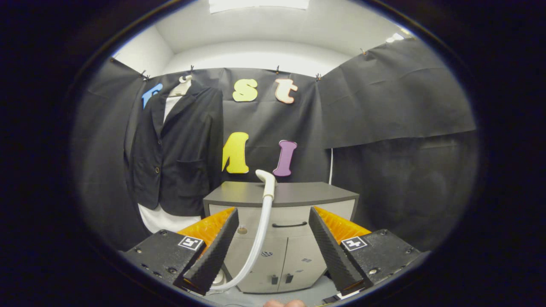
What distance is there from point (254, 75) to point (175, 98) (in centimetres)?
79.1

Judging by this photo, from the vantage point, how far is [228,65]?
94.6 centimetres

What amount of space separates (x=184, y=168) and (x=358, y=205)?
962 mm

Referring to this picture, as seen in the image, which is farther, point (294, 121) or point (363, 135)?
point (294, 121)

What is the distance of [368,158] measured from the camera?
0.680m

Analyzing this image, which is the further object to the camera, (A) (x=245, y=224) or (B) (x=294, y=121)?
(B) (x=294, y=121)

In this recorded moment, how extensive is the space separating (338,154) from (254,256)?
964 millimetres

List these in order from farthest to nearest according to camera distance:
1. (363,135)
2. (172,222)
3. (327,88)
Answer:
(327,88) > (363,135) > (172,222)

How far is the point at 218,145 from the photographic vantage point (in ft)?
1.718

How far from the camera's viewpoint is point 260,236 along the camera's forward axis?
282mm

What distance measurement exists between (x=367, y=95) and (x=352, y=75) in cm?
22.2

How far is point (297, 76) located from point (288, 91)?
0.248 metres

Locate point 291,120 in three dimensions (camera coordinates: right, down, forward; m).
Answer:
(0.112, -0.322, 1.053)

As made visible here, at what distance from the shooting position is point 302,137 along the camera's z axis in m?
1.096

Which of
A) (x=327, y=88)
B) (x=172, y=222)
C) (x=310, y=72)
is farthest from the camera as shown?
(x=310, y=72)

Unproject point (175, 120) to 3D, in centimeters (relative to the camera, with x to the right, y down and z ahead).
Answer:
(-39.9, -15.8, 41.3)

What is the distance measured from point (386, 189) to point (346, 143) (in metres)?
0.434

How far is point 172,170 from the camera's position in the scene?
0.388 m

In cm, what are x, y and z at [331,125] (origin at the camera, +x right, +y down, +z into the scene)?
(41.3, -25.7, 96.7)

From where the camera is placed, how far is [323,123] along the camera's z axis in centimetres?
106.6

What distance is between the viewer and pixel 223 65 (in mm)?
936

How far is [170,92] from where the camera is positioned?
435 mm

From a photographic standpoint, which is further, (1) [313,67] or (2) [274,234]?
(1) [313,67]
